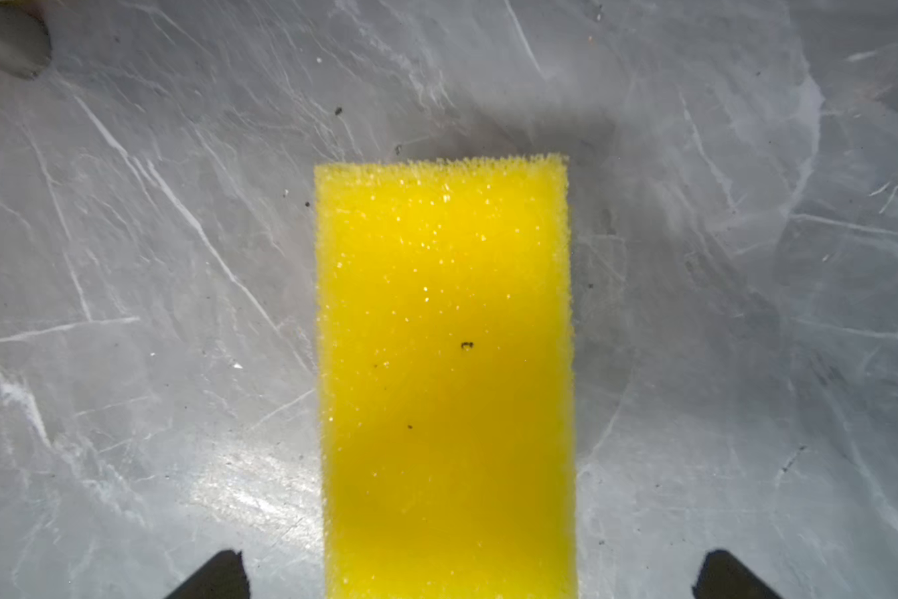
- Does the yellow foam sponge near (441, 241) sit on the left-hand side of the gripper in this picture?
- yep
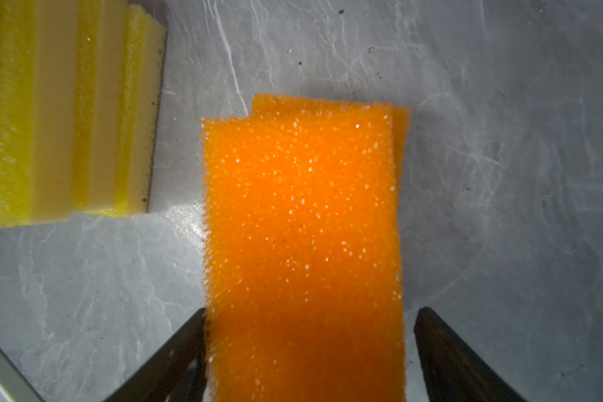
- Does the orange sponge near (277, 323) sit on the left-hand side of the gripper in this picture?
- yep
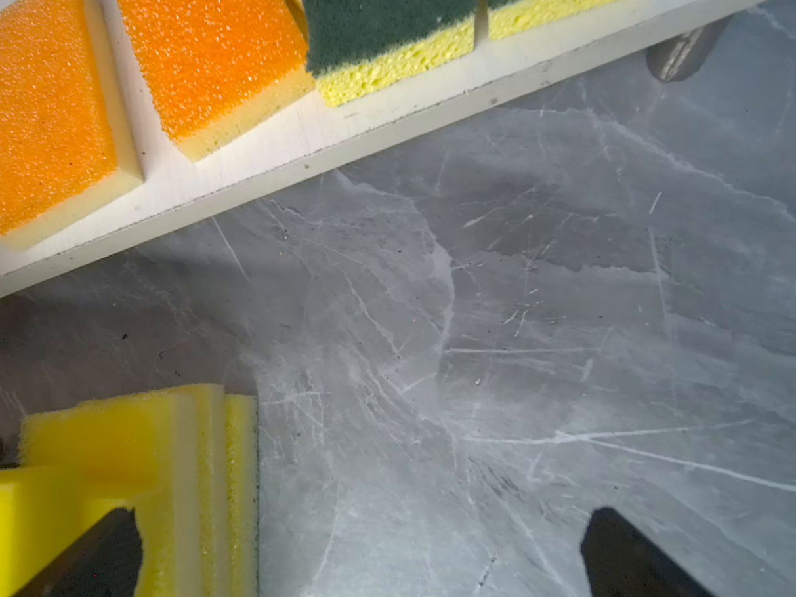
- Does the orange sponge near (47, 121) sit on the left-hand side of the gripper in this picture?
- yep
